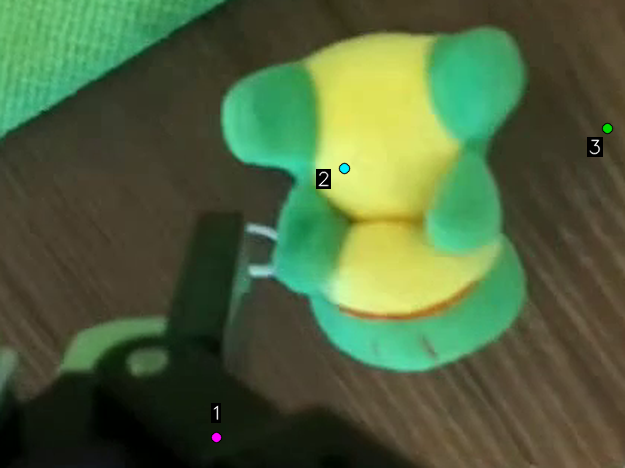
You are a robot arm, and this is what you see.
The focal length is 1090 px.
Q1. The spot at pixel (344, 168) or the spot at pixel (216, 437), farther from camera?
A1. The spot at pixel (344, 168)

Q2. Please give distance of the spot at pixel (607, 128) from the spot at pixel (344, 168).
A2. ~68 mm

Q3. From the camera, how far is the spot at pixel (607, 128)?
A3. ~213 mm

